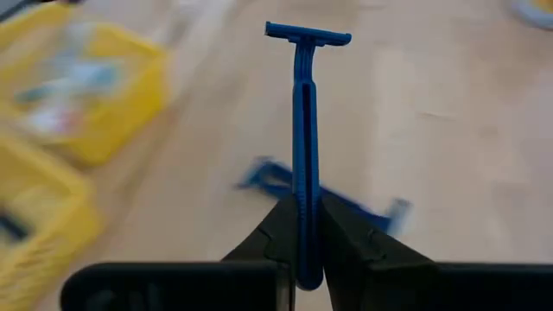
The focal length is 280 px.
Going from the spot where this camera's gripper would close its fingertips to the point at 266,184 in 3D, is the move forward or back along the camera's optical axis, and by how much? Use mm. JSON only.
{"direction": "forward", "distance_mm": 123}

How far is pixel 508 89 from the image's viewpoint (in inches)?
12.19

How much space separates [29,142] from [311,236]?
21.1 cm

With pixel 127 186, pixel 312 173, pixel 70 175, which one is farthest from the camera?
pixel 127 186

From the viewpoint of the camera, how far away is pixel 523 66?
33.3 cm

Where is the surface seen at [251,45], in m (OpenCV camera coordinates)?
(-0.033, -0.136, 0.340)

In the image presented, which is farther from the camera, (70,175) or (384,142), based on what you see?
(384,142)

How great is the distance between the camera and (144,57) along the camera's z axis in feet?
0.83

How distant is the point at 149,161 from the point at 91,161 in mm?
45

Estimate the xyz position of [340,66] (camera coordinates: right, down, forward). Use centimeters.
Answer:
(7.2, -10.5, 32.3)

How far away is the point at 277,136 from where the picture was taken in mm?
264

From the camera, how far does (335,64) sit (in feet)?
1.07

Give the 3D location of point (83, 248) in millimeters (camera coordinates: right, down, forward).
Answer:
(-142, 67, 201)

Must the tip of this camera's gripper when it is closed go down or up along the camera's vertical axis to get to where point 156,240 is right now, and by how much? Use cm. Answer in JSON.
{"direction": "down", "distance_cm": 4.4}

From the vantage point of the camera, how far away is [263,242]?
6.6 cm

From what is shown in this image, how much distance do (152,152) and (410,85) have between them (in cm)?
27.7

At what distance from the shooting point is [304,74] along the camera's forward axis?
11.3 centimetres

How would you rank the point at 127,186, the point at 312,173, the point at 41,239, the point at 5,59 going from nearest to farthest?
the point at 312,173 → the point at 41,239 → the point at 127,186 → the point at 5,59

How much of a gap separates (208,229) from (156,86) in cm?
13.9

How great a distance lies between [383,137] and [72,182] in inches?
9.83

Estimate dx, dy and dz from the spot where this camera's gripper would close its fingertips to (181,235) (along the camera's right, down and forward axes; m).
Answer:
(-0.084, 0.041, 0.101)

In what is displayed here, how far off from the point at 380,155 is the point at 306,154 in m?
0.18

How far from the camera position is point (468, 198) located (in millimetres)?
234

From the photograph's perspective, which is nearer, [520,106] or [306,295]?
[306,295]

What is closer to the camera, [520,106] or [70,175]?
[70,175]

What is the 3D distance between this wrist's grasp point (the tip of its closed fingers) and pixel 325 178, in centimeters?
13.5

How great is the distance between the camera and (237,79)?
30.7cm
